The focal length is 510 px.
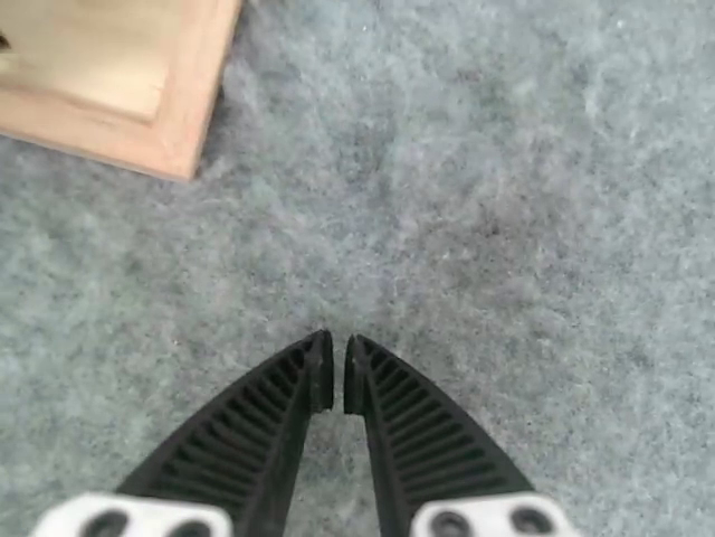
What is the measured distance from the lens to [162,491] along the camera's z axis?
0.255 ft

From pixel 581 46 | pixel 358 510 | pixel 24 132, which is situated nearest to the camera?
pixel 24 132

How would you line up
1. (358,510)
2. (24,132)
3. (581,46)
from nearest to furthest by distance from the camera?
(24,132)
(358,510)
(581,46)

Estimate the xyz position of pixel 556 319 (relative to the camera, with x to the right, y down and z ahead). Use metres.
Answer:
(0.062, 0.017, 0.154)

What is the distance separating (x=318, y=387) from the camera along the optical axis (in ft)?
0.368

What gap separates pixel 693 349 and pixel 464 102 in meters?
0.109

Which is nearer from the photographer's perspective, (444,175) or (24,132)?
(24,132)

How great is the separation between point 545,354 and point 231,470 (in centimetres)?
10.4

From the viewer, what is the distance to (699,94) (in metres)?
0.166

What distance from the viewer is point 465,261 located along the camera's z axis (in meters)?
0.146

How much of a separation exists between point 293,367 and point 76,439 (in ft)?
0.189

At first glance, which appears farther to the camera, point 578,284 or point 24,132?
point 578,284

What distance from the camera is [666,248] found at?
163 mm

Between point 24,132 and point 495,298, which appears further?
point 495,298

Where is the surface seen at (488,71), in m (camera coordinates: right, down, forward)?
(0.040, -0.056, 0.149)

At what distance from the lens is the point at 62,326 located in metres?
0.122

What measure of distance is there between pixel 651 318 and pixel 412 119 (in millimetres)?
99

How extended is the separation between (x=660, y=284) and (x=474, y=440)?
107mm

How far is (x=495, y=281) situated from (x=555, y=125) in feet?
0.167

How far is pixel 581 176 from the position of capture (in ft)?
0.511

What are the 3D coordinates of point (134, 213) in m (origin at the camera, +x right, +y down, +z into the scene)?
(-0.054, -0.012, 0.126)

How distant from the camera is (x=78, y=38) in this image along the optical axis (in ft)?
0.394

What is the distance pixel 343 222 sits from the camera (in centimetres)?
13.8
